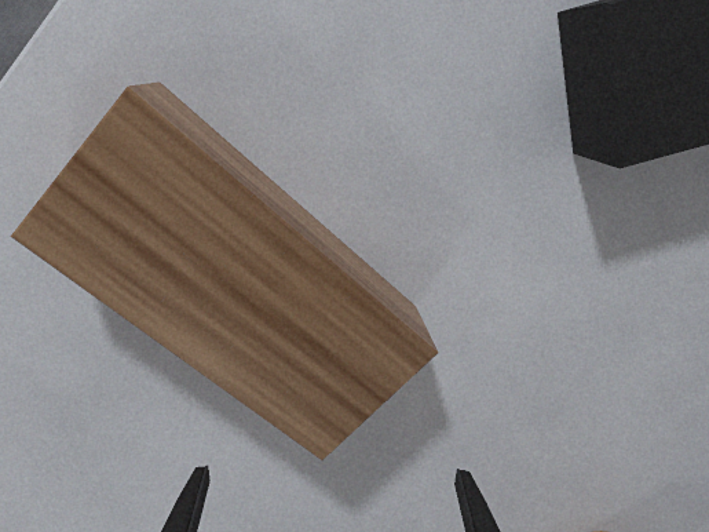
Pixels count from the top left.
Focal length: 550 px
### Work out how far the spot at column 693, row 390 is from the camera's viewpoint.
~253 mm

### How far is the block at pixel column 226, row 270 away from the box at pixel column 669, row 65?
~148 mm

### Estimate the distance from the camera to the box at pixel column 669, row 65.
~168 mm

